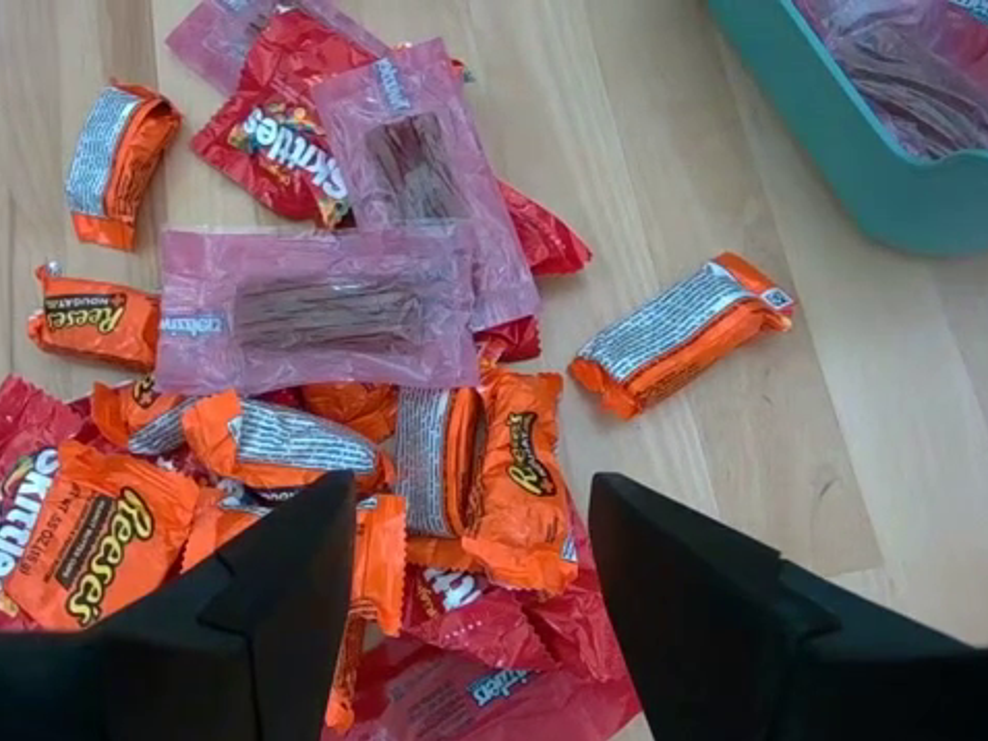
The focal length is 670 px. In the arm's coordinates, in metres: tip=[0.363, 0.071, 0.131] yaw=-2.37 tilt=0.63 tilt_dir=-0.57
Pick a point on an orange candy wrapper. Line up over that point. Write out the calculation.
Orange candy wrapper: pixel (725, 307)
Going straight down, the gripper lands at: (502, 517)
Offset right in the image ≈ 0.077 m
Offset up in the image ≈ 0.069 m
Image right, in the arm's axes = (cos(yaw), sin(yaw)) = (cos(-2.37), sin(-2.37)) = (-0.717, -0.697)
Image up, in the arm's axes = (-sin(yaw), cos(yaw)) = (0.697, -0.717)
Move = offset right × image right + offset up × image up = 0.077 × (-0.717, -0.697) + 0.069 × (0.697, -0.717) = (-0.007, -0.103) m
Target = tip + move = (0.363, 0.071) + (-0.007, -0.103) = (0.356, -0.032) m
Length of the move = √((-0.007)² + (-0.103)²) = 0.103 m
Lined up to begin with (within 0.02 m)? 0.103 ≥ 0.02, so no
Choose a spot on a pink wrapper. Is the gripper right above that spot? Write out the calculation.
Pink wrapper: pixel (324, 307)
Going straight down, the gripper lands at: (502, 517)
Offset right in the image ≈ -0.060 m
Offset up in the image ≈ 0.072 m
Image right, in the arm's axes = (cos(yaw), sin(yaw)) = (cos(-2.37), sin(-2.37)) = (-0.717, -0.697)
Image up, in the arm's axes = (-sin(yaw), cos(yaw)) = (0.697, -0.717)
Move = offset right × image right + offset up × image up = -0.060 × (-0.717, -0.697) + 0.072 × (0.697, -0.717) = (0.093, -0.010) m
Target = tip + move = (0.363, 0.071) + (0.093, -0.010) = (0.456, 0.061) m
Length of the move = √(0.093² + (-0.010)²) = 0.094 m
Lined up (within 0.02 m)? 0.094 ≥ 0.02, so no
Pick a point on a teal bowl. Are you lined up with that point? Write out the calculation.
Teal bowl: pixel (951, 205)
Going straight down, the gripper lands at: (502, 517)
Offset right in the image ≈ 0.137 m
Offset up in the image ≈ 0.090 m
Image right, in the arm's axes = (cos(yaw), sin(yaw)) = (cos(-2.37), sin(-2.37)) = (-0.717, -0.697)
Image up, in the arm's axes = (-sin(yaw), cos(yaw)) = (0.697, -0.717)
Move = offset right × image right + offset up × image up = 0.137 × (-0.717, -0.697) + 0.090 × (0.697, -0.717) = (-0.035, -0.160) m
Target = tip + move = (0.363, 0.071) + (-0.035, -0.160) = (0.328, -0.089) m
Length of the move = √((-0.035)² + (-0.160)²) = 0.164 m
Lined up (within 0.02 m)? 0.164 ≥ 0.02, so no
